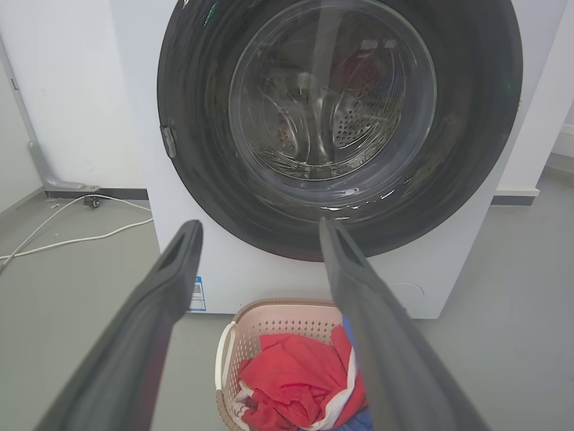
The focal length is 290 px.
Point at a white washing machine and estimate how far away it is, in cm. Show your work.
Pixel: (326, 108)
Endpoints: (141, 159), (507, 159)
Size in the image = 507 − 141 = 366 px
Physical size ≈ 59.8 cm
Distance from the camera = focal length × physical size ÷ size in the image = 290 × 59.8 ÷ 366 = 47.4 cm
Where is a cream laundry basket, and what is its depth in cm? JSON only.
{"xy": [307, 318], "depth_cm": 56.6}
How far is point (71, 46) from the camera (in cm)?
91.8
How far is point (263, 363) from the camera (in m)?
0.500
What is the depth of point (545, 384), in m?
0.558
